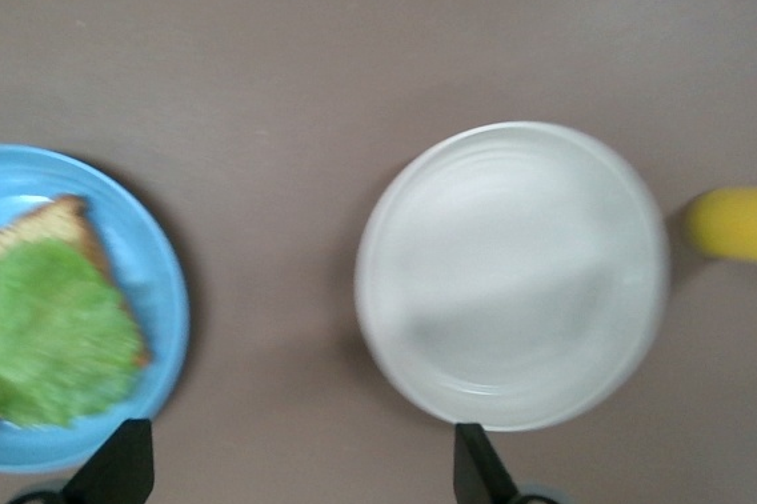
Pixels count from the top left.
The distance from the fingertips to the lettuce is 206mm.
